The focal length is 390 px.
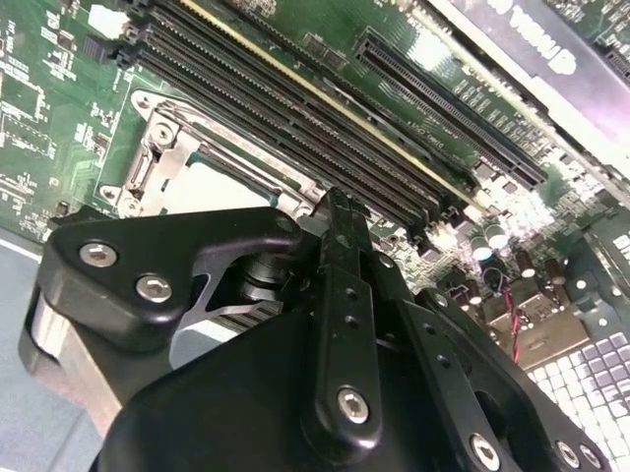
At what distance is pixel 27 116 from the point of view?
16.6 centimetres

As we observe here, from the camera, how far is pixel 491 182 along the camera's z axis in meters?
0.165

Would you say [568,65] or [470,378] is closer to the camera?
[568,65]

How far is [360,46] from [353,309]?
8.7 centimetres

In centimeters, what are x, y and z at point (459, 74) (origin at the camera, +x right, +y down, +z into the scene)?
(5.2, -5.7, 13.8)

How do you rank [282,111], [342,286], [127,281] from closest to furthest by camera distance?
[127,281]
[342,286]
[282,111]

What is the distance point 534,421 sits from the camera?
0.081m

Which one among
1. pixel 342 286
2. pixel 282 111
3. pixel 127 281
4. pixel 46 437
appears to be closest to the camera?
pixel 127 281

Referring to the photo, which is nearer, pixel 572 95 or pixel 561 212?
pixel 572 95

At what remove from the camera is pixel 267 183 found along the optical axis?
6.75 inches

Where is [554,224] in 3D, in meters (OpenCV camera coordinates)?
(0.110, -0.004, 0.176)

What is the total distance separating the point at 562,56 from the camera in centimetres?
6.9

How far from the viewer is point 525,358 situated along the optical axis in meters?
0.191

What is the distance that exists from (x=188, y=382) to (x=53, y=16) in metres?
0.148

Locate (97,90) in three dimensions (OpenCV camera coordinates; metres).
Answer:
(-0.086, -0.058, 0.155)

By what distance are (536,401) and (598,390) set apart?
10.3cm

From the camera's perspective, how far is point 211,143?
0.533 feet

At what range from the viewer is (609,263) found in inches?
6.32

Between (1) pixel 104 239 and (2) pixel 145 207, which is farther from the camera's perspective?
(2) pixel 145 207

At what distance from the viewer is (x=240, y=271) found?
10.8 cm

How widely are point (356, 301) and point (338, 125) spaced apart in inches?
3.35

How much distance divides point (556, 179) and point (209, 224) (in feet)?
0.474

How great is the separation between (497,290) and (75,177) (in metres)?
0.205
